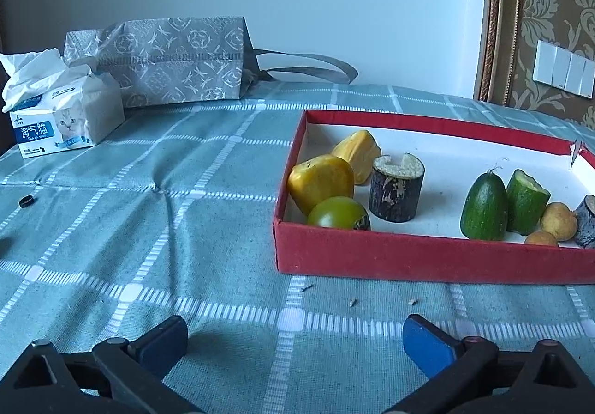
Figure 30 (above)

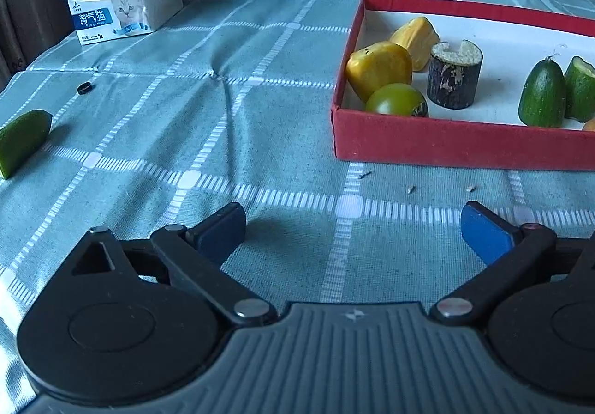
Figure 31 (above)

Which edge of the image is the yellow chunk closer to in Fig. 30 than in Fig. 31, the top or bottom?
bottom

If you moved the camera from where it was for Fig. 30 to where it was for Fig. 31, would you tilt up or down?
down

